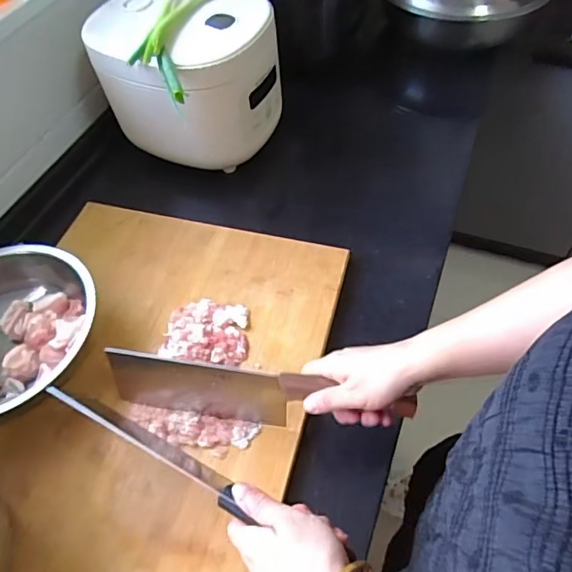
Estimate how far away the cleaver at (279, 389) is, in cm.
49.2
